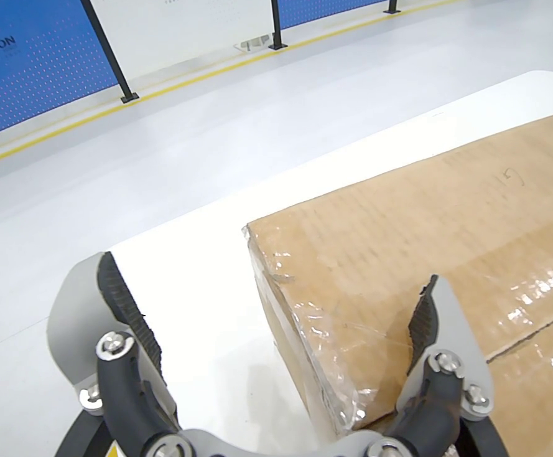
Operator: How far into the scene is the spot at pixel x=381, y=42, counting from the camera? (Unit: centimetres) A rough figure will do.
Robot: 279 cm.
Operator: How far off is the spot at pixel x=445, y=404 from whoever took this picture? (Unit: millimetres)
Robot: 70 mm.
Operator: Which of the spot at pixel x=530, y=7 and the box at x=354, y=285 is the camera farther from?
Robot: The spot at pixel x=530, y=7.
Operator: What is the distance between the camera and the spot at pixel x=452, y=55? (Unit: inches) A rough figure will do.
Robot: 97 in.
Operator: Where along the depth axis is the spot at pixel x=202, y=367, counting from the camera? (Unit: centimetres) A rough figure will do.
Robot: 27 cm.
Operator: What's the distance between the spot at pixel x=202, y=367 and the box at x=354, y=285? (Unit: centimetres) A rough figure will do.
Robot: 21 cm.
